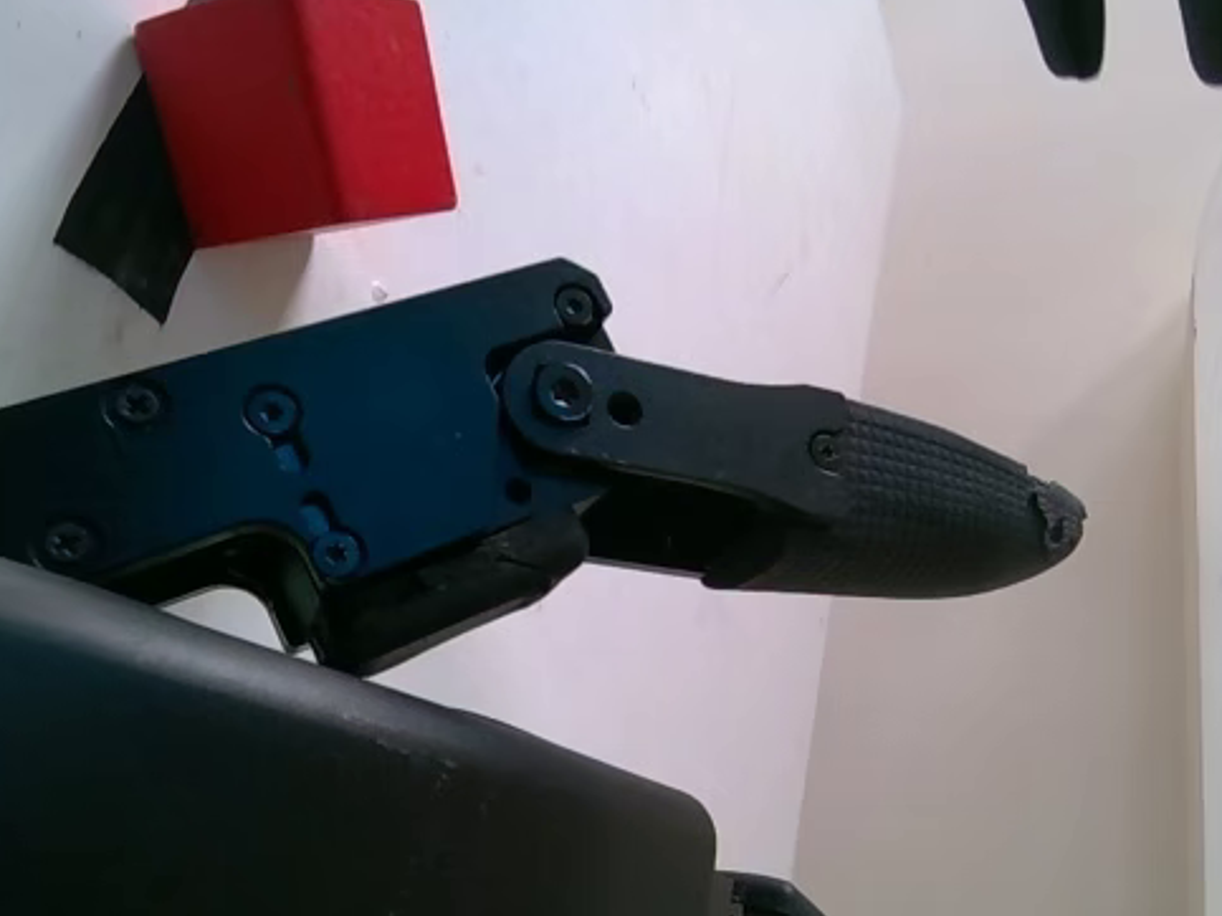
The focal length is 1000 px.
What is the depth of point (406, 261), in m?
0.295
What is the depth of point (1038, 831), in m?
0.499
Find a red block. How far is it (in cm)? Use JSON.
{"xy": [294, 89], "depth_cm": 20.1}
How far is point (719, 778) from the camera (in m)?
0.483
